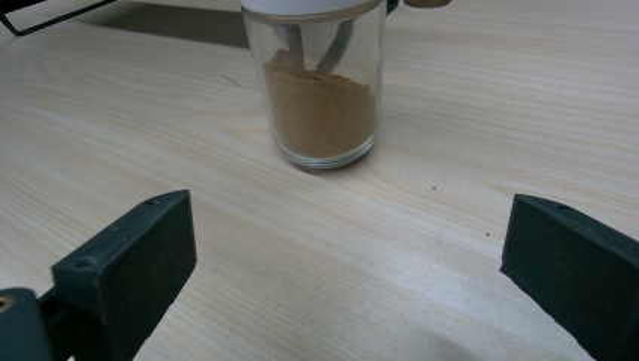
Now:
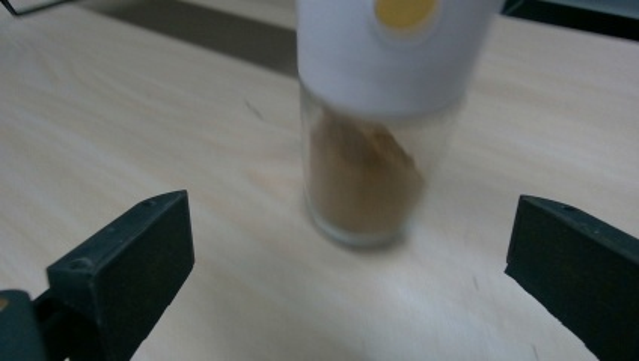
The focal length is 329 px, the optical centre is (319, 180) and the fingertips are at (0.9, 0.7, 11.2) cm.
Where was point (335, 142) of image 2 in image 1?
[283, 63]
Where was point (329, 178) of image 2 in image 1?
[286, 103]
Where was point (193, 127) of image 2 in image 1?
[178, 100]
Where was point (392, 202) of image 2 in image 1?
[347, 118]
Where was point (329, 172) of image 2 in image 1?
[284, 96]
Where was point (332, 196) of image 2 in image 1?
[292, 121]
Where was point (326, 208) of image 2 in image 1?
[290, 136]
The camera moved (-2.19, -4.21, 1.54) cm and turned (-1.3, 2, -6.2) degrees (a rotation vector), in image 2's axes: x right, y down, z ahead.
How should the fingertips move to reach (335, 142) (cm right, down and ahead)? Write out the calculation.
In image 1: (283, 63)
Lens distortion: small
Corrected for the turn = (283, 63) rotated by (1.3, -2, 6.2) degrees = (284, 50)
Shift in y = 50 − 142 = -92 px
Pixels from centre = 50 − 180 = -130 px
Depth = (focal length × move down − pixels from centre × move ahead) ÷ shift = (329 × (-4.21) − (-130) × 1.54) ÷ (-92) = (-1385.09 − (-200.2)) ÷ (-92) = -1184.89 ÷ (-92) = 12.9 cm
Right of the camera = (x − centre x) × depth ÷ focal length = (335 − 319) × 12.9 ÷ 329 = 0.6 cm
Down from the camera = (y − centre y) × depth ÷ focal length = (142 − 180) × 12.9 ÷ 329 = -1.5 cm
From the fingertips = (right, down, depth) − fingertips = (0.6, -1.5, 12.9) − (0.9, 0.7, 11.2) = (-0.3, -2.2, 1.7) cm
If I closed now, would that point be between the fingertips? no
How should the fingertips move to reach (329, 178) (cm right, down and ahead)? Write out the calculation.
In image 1: (286, 103)
Lens distortion: small
Corrected for the turn = (286, 103) rotated by (1.3, -2, 6.2) degrees = (283, 91)
Shift in y = 91 − 178 = -87 px
Pixels from centre = 91 − 180 = -89 px
Depth = (focal length × move down − pixels from centre × move ahead) ÷ shift = (329 × (-4.21) − (-89) × 1.54) ÷ (-87) = (-1385.09 − (-137.06)) ÷ (-87) = -1248.03 ÷ (-87) = 14.3 cm
Right of the camera = (x − centre x) × depth ÷ focal length = (329 − 319) × 14.3 ÷ 329 = 0.4 cm
Down from the camera = (y − centre y) × depth ÷ focal length = (178 − 180) × 14.3 ÷ 329 = -0.1 cm
From the fingertips = (right, down, depth) − fingertips = (0.4, -0.1, 14.3) − (0.9, 0.7, 11.2) = (-0.5, -0.8, 3.1) cm
If I closed now, would that point be between the fingertips? no
